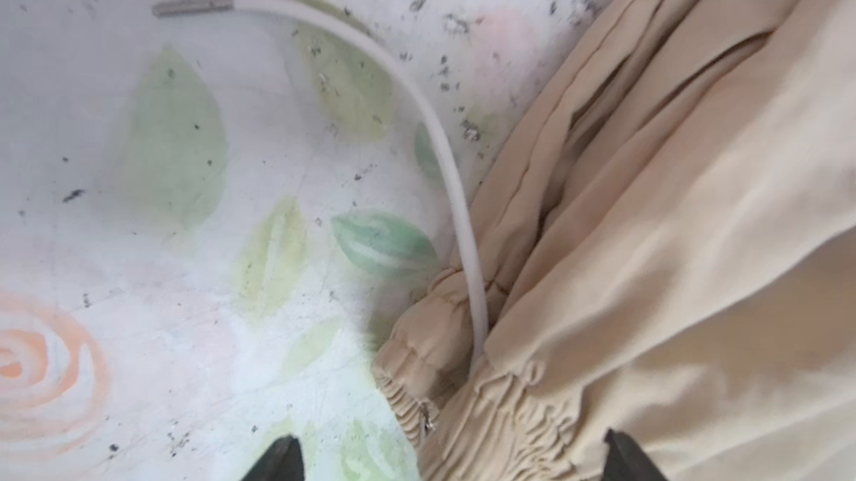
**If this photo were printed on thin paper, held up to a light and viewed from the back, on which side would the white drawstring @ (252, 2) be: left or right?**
right

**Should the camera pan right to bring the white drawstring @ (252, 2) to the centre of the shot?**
no

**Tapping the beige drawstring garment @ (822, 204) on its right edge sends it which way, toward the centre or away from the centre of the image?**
toward the centre

